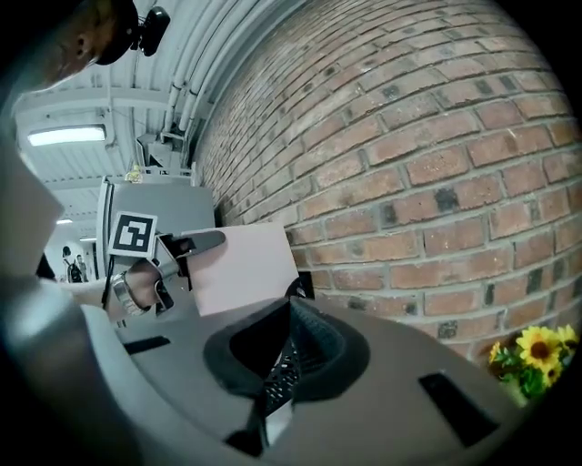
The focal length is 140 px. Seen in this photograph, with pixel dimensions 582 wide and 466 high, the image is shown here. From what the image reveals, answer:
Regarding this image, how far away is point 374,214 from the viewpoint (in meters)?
0.230

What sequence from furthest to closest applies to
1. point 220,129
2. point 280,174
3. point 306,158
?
1. point 220,129
2. point 280,174
3. point 306,158

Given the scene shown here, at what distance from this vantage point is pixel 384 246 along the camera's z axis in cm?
22.1

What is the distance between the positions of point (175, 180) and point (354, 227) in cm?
141.9

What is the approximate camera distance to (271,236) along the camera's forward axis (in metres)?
0.314

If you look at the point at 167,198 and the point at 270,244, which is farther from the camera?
the point at 167,198

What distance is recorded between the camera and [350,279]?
0.881ft

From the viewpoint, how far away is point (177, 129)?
1048 millimetres

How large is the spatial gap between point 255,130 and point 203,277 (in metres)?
0.547

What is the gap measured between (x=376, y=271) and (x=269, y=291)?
218mm

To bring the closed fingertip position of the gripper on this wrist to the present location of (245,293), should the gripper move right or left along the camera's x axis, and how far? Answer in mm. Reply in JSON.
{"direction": "left", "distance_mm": 79}

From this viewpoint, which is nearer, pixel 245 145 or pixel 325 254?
pixel 325 254

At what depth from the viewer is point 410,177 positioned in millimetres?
178

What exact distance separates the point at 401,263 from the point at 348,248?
10.4cm

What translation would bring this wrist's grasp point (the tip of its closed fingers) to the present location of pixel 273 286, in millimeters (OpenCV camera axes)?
(-30, 64, 175)

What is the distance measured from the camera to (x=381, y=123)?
0.634 ft

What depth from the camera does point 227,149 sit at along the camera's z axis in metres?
0.661

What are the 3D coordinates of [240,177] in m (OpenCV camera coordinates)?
(-0.220, -0.241, 0.563)

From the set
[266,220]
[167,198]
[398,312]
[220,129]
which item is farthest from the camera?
[220,129]

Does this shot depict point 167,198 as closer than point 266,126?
No

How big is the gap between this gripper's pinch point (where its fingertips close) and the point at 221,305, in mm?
180

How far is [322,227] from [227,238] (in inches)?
8.06

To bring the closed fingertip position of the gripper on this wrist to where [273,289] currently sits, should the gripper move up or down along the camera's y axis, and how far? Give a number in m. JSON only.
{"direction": "down", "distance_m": 0.071}

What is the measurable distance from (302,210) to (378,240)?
0.626ft

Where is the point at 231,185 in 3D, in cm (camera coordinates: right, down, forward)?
(-29.3, -23.2, 63.5)

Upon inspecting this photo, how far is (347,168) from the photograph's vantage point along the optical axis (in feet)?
0.837

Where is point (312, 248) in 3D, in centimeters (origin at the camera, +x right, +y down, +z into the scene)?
(5.4, 4.0, 33.2)
